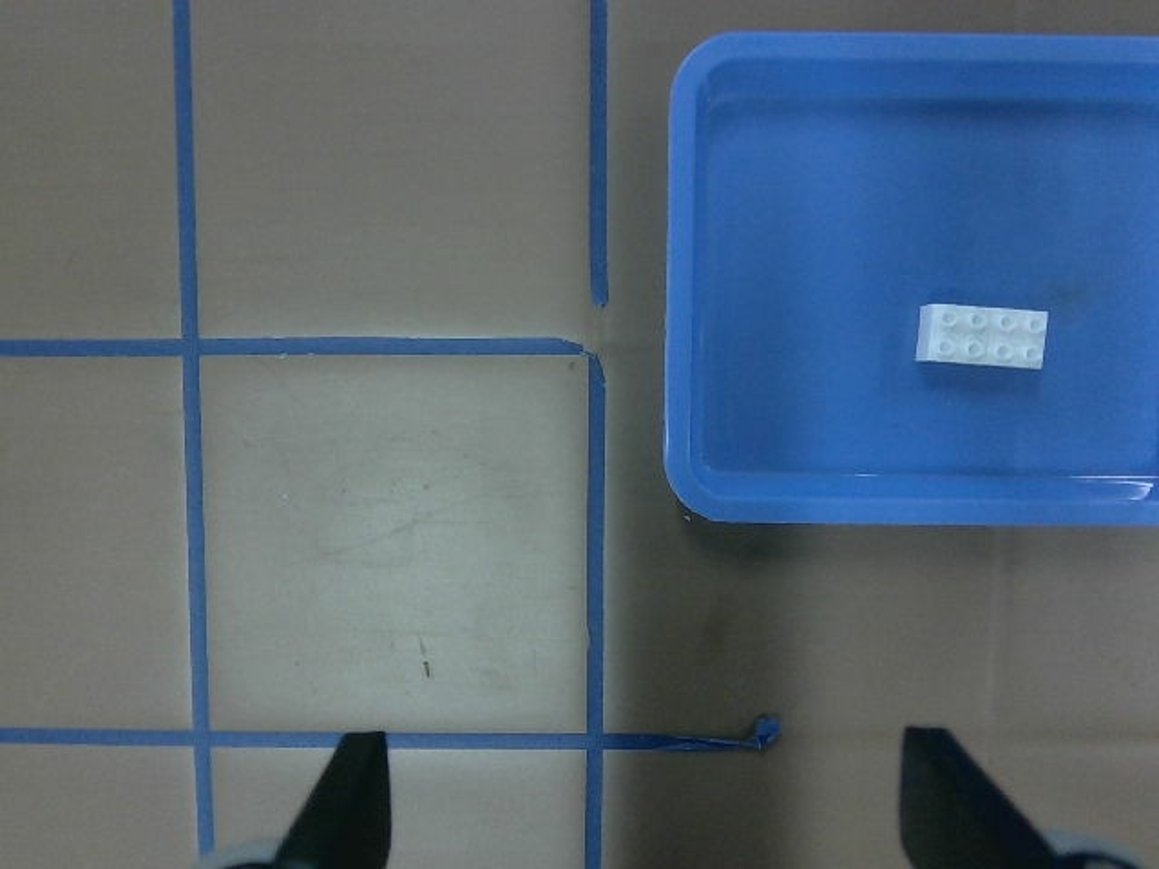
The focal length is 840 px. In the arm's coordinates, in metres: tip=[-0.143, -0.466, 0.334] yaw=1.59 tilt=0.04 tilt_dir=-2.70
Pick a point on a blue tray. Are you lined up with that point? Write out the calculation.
Blue tray: at (862, 180)
Where the gripper would land: (614, 491)
Offset right in the image ≈ 0.145 m
Offset up in the image ≈ 0.180 m
Image right, in the arm's axes = (cos(yaw), sin(yaw)) = (cos(1.59), sin(1.59)) = (-0.019, 1.000)
Image up, in the arm's axes = (-sin(yaw), cos(yaw)) = (-1.000, -0.019)
Move = offset right · image right + offset up · image up = 0.145 · (-0.019, 1.000) + 0.180 · (-1.000, -0.019) = (-0.183, 0.142) m
Goal = tip + move = (-0.143, -0.466) + (-0.183, 0.142) = (-0.326, -0.324) m
Distance to move = √((-0.183)² + 0.142²) = 0.232 m
Lined up (within 0.02 m)? 0.232 ≥ 0.02, so no
